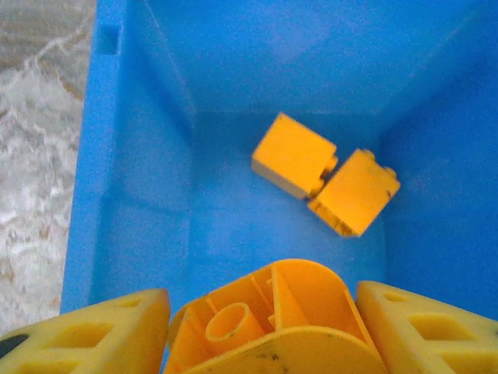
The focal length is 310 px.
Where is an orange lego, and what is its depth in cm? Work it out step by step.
Pixel: (355, 195)
Endpoints: (329, 225), (380, 167)
Size in pixels = √((380 − 329)² + (225 − 167)²) = 77 px
Real size ≈ 4.6 cm
Depth = focal length × real size / size in pixels = 310 × 4.6 / 77 = 18.5 cm
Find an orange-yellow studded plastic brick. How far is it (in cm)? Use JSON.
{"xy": [285, 319], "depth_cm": 6.7}
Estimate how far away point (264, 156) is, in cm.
17.2
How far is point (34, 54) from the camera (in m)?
0.222
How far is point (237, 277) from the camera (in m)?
0.194
